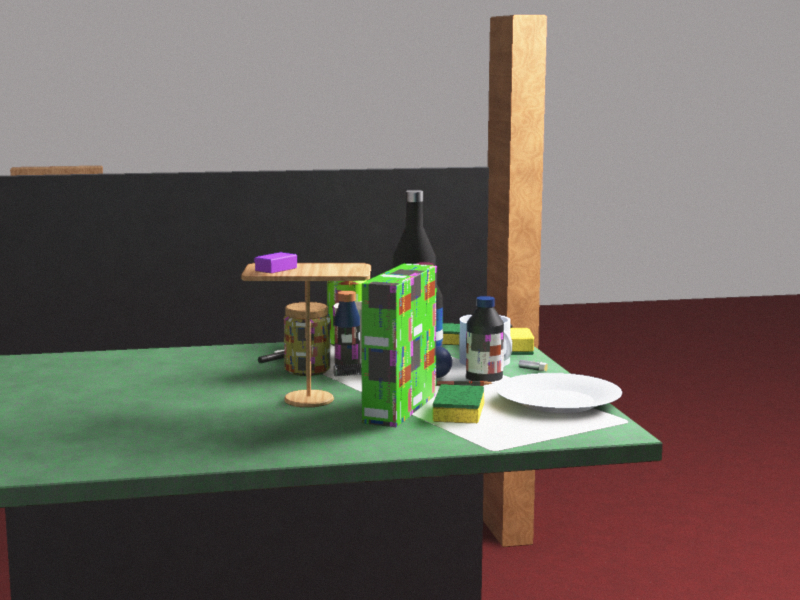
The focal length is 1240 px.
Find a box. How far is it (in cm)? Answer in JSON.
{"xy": [398, 343], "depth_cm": 181.0}
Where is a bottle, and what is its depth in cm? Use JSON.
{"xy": [484, 342], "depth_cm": 205.9}
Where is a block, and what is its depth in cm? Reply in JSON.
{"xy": [275, 262], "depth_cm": 189.1}
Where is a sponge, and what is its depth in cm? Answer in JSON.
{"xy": [458, 404], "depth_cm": 184.5}
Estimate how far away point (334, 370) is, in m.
2.082
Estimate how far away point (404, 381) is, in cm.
184.7
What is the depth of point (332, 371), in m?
2.140
